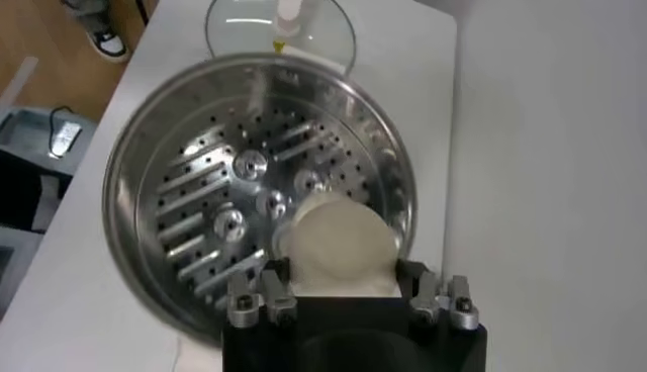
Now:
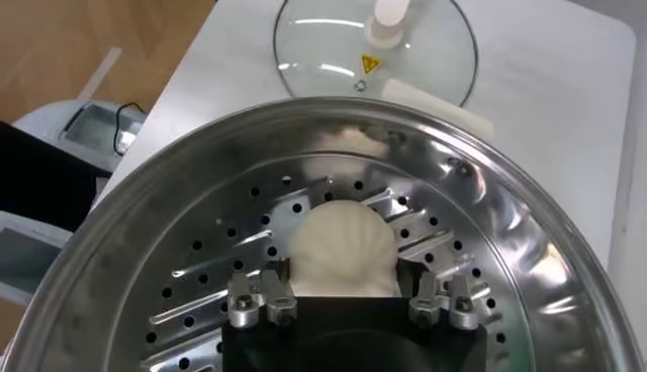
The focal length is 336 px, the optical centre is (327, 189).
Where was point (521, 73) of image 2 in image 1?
[386, 50]
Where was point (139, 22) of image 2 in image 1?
[53, 30]
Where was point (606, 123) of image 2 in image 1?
[443, 80]
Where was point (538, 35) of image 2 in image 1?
[395, 24]
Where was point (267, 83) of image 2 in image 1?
hidden
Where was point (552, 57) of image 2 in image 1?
[406, 38]
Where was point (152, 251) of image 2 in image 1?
[157, 154]
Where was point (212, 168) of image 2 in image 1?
[190, 101]
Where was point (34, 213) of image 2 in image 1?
out of view
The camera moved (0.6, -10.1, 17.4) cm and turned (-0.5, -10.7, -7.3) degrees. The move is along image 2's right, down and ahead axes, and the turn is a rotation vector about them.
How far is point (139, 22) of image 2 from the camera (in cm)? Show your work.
In image 1: (53, 30)
Lens distortion: small
With the camera's turn undone = (53, 30) rotated by (0.5, 10.7, 7.3) degrees = (163, 19)
Shift in x = 163 - 139 = 24 px
Pixels from centre = 163 - 327 = -164 px
Depth = (focal length * move right - pixels from centre * move ahead) / shift = (336 * 0.6 - (-164) * 17.4) / 24 = (201.6 - (-2853.6)) / 24 = 3055.2 / 24 = 127.3 cm
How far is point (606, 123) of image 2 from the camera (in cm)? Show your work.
In image 1: (443, 80)
Lens distortion: small
With the camera's turn undone = (443, 80) rotated by (0.5, 10.7, 7.3) degrees = (534, 88)
Shift in x = 534 - 606 = -72 px
Pixels from centre = 534 - 327 = 207 px
Depth = (focal length * move right - pixels from centre * move ahead) / shift = (336 * 0.6 - 207 * 17.4) / (-72) = (201.6 - 3601.8) / (-72) = -3400.2 / (-72) = 47.2 cm
